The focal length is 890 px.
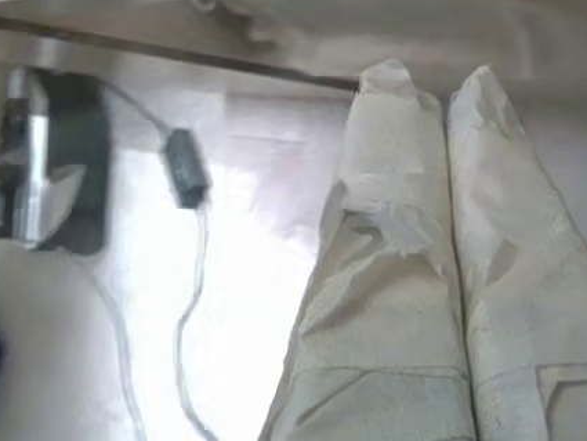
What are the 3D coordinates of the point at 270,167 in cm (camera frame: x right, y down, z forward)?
(-5.5, -12.8, 218.6)

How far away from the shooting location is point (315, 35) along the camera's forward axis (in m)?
1.35

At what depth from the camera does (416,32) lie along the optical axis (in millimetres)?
1196

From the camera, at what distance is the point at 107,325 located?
2.81m

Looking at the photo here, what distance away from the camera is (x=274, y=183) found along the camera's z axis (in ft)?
7.09

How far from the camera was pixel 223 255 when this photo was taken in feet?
7.58

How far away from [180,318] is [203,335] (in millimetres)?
127

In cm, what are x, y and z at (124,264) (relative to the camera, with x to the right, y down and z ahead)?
(-50.4, 13.1, 276.5)

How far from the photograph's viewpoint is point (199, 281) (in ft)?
7.88

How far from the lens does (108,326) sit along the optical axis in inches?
110.42

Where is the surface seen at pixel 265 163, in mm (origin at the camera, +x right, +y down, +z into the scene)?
(-65, -139, 2198)

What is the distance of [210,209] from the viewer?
2369 millimetres

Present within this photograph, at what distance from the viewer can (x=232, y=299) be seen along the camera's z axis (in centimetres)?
226.8
